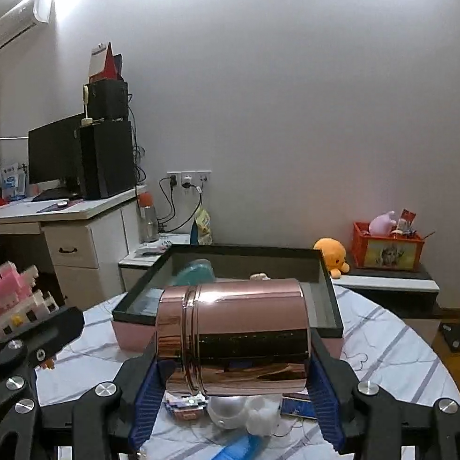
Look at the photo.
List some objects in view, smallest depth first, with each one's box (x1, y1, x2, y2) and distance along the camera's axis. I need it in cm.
- white cotton ball: [246, 395, 282, 436], 21.5 cm
- pink and black box: [112, 245, 343, 358], 33.0 cm
- orange plush toy: [313, 238, 350, 279], 115.1 cm
- red storage box: [351, 222, 424, 271], 116.9 cm
- black computer tower: [76, 120, 136, 200], 119.2 cm
- black computer monitor: [28, 113, 84, 200], 137.0 cm

